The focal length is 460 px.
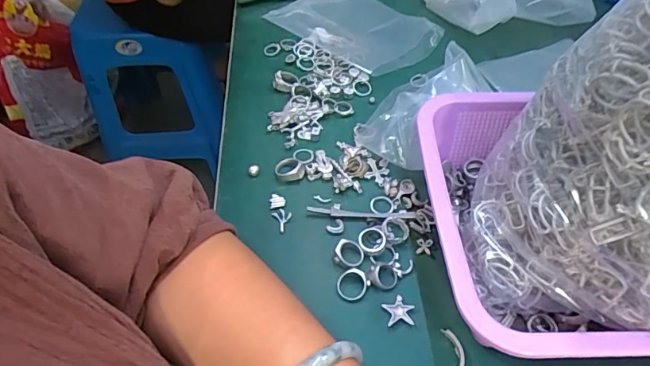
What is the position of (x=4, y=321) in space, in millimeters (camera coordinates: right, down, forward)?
(-128, 55, 181)

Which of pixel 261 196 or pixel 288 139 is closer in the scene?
pixel 261 196

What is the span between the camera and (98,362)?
0.216 meters

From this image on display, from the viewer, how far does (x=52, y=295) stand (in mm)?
195

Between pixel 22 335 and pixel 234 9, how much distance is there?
0.531 meters

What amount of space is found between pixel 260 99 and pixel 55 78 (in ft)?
3.868

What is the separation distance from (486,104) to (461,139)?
1.51 inches

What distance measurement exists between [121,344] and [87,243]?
5.4 cm

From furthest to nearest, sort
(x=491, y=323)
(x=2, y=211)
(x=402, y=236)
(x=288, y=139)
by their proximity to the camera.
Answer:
1. (x=288, y=139)
2. (x=402, y=236)
3. (x=491, y=323)
4. (x=2, y=211)

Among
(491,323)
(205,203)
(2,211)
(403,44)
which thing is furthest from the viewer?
(403,44)

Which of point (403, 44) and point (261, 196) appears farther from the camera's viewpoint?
point (403, 44)

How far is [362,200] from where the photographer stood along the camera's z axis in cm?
41.9

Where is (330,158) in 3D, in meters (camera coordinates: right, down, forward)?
(0.005, -0.024, 0.443)

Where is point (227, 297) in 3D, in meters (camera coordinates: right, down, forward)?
(-0.061, 0.072, 0.286)

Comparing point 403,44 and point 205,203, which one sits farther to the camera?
point 403,44

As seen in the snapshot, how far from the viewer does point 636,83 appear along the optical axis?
204 millimetres

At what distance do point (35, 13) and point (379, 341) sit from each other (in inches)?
55.40

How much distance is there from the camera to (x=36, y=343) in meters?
0.190

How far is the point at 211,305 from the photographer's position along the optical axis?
28.2 cm

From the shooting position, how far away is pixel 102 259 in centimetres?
23.4

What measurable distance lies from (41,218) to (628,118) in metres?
0.273

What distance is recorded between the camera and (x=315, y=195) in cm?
42.1

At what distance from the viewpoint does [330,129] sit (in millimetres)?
477
